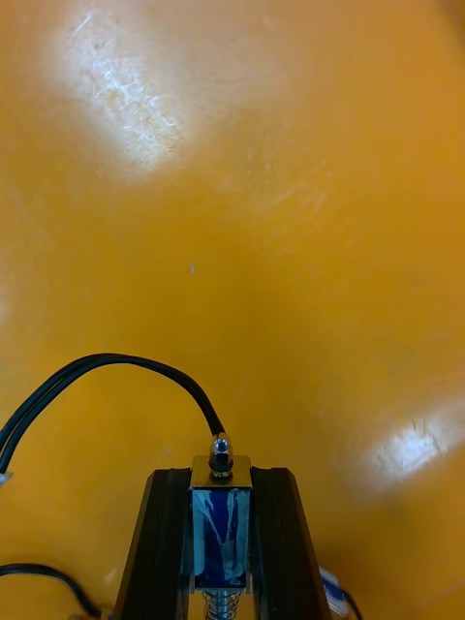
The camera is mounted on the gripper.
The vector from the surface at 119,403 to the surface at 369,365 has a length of 9 centimeters.
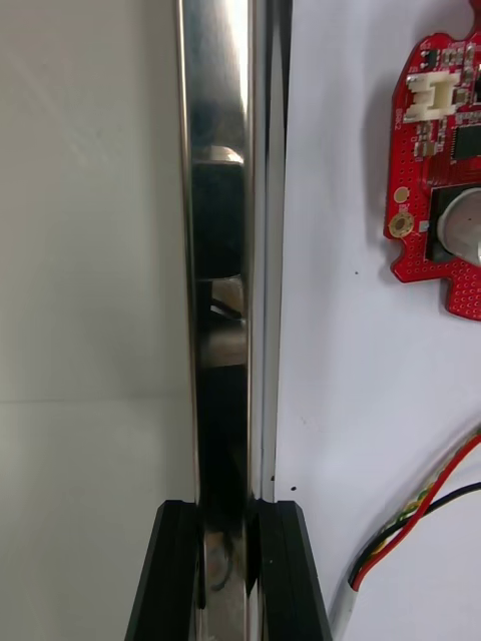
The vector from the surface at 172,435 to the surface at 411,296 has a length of 9 centimeters.
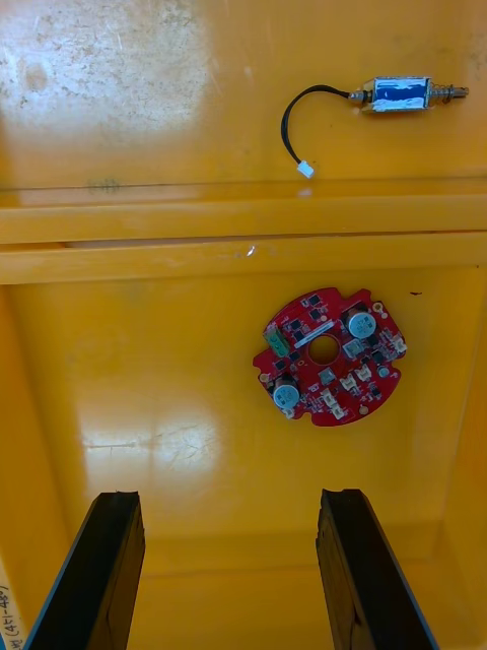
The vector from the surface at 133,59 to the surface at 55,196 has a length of 8 centimeters.
